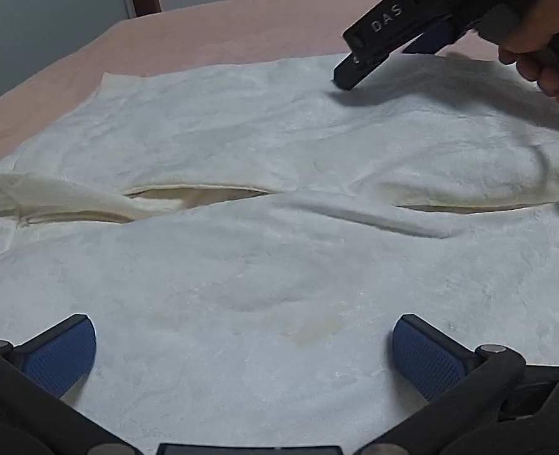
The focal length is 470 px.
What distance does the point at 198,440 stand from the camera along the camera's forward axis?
11.4 centimetres

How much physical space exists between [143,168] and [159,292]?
0.285 feet

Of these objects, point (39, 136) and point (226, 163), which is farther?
point (39, 136)

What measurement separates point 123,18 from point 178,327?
125.4 centimetres

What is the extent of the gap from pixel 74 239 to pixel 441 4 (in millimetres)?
210

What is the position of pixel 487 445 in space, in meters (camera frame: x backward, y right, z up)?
(-0.061, 0.033, -0.034)

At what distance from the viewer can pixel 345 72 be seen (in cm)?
26.6

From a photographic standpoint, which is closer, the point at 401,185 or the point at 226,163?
the point at 401,185

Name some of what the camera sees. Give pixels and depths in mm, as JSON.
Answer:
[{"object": "pink bed", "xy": [193, 29], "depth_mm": 486}]

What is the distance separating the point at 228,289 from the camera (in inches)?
6.21

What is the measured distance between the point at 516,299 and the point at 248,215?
105 mm

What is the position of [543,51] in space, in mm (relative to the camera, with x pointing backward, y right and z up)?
(-208, 143, 92)

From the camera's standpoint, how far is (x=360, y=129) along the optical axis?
22.4cm

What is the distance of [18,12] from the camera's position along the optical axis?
810 mm

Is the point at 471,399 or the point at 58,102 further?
the point at 58,102

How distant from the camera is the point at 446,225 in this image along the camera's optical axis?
0.170 metres

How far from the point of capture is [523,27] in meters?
0.197

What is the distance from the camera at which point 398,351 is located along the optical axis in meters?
0.126
